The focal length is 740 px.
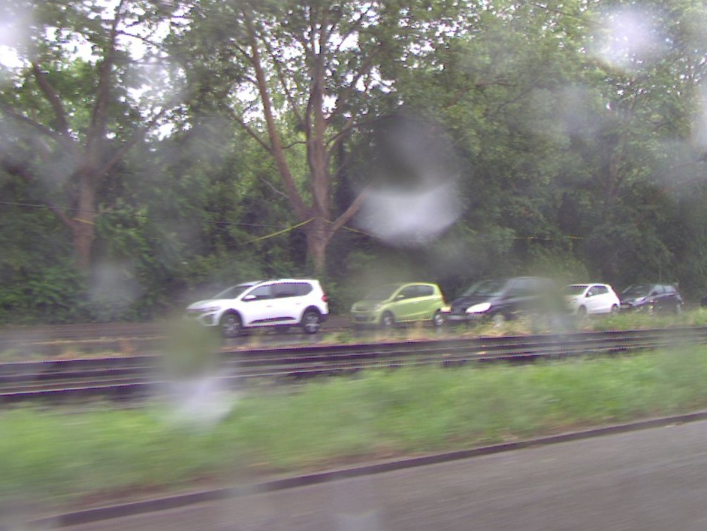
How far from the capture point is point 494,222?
34524 millimetres

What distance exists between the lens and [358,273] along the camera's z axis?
3366 cm

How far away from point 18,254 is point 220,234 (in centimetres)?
799

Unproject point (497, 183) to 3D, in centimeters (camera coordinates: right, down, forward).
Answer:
(742, -417, 3992)

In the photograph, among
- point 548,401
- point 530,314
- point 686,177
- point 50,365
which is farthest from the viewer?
point 686,177

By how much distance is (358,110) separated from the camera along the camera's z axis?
32172mm

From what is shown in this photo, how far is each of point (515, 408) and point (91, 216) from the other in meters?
21.8

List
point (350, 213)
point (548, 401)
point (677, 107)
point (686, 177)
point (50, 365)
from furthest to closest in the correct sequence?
point (686, 177) → point (677, 107) → point (350, 213) → point (50, 365) → point (548, 401)

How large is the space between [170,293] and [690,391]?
2023 cm

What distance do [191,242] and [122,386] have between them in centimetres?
1941

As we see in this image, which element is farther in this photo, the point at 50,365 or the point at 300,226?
the point at 300,226

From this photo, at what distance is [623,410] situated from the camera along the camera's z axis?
7.68m

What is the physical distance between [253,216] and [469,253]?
384 inches

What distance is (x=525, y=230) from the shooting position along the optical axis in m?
40.3

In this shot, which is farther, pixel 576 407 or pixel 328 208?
pixel 328 208

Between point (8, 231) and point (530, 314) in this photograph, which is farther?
point (8, 231)

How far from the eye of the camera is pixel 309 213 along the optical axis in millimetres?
32135

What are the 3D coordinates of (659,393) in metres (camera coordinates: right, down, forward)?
(3.18, 1.29, 8.16)

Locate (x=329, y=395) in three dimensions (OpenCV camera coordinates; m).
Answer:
(-0.22, 1.07, 6.39)

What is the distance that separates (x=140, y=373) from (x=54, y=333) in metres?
11.2

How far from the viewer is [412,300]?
2587 centimetres

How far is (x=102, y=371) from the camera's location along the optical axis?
992cm

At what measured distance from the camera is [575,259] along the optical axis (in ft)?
136
